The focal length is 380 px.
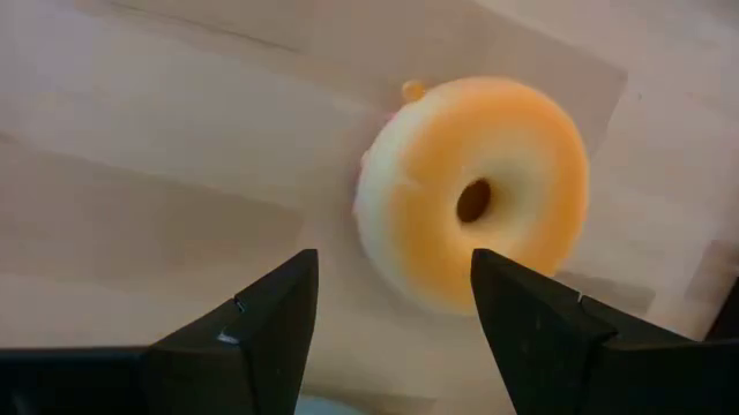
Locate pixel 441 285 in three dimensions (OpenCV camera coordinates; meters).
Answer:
(0.028, 0.030, 0.144)

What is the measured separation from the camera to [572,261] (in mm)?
170

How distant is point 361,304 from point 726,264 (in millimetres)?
190

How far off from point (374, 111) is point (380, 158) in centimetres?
1.7

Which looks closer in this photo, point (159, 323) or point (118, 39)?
point (118, 39)

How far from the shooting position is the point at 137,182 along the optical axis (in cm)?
12.4

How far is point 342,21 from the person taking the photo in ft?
0.405

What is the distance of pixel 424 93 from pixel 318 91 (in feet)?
0.125

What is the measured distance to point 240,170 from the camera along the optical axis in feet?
0.425

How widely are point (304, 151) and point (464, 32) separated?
71 millimetres

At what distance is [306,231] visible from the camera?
5.52 inches

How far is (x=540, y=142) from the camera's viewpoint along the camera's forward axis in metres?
0.139

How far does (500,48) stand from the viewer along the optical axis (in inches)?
5.39

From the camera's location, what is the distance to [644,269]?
181mm

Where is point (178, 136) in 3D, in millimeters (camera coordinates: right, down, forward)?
(-62, -23, 123)

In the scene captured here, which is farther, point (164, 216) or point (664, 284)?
point (664, 284)

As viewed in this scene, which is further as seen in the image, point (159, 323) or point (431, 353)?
point (431, 353)

